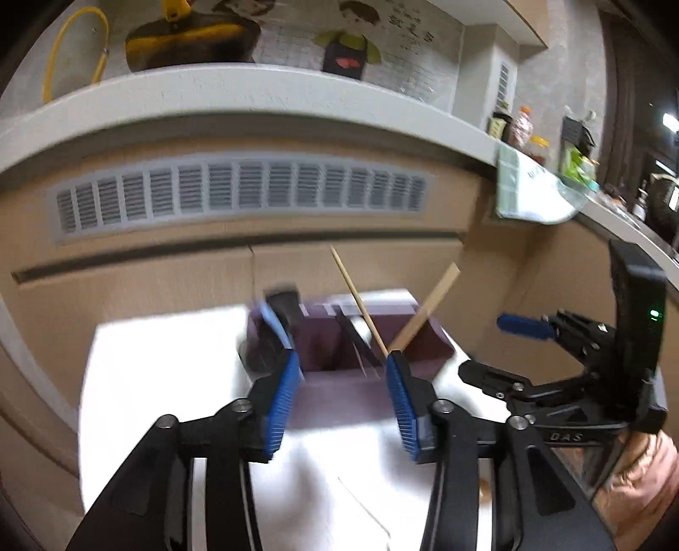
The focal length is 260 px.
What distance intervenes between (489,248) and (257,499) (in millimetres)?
684

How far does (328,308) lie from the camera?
25.2 centimetres

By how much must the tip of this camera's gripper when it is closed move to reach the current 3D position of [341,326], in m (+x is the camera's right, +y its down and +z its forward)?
(0.001, 0.004, 0.122)

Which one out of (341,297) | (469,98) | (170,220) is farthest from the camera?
(469,98)

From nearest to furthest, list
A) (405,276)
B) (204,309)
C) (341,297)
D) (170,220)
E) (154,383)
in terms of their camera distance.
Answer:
1. (154,383)
2. (170,220)
3. (204,309)
4. (341,297)
5. (405,276)

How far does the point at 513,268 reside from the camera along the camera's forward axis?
0.72 metres

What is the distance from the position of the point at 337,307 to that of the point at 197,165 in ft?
0.75

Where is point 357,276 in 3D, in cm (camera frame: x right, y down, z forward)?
(3.1, -1.7, 44.8)

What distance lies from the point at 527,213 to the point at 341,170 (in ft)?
1.47

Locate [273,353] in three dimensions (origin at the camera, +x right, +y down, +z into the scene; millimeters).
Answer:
(-53, 53, 197)

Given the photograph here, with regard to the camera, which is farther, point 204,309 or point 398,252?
point 398,252

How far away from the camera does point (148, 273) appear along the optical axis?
28.5 centimetres

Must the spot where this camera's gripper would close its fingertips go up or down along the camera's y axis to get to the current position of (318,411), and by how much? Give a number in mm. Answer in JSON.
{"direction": "down", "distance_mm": 77}

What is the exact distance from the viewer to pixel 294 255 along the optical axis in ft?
1.23

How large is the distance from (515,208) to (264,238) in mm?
497

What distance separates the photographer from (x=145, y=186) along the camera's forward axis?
225 mm

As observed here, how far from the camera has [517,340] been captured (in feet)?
2.56

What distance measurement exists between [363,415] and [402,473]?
7.8 centimetres

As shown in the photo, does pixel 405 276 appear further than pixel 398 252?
Yes

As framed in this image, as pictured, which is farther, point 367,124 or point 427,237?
point 427,237

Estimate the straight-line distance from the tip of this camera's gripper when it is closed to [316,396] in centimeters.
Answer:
8.8

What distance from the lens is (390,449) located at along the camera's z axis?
9.18 inches

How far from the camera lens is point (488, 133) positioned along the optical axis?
0.80 metres

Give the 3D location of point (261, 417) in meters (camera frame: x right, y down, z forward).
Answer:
(-0.025, 0.042, 0.073)

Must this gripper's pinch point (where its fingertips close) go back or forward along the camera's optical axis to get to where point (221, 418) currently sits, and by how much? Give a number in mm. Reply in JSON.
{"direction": "back", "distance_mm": 61}

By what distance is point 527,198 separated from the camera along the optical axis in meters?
0.45

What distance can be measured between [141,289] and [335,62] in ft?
2.88
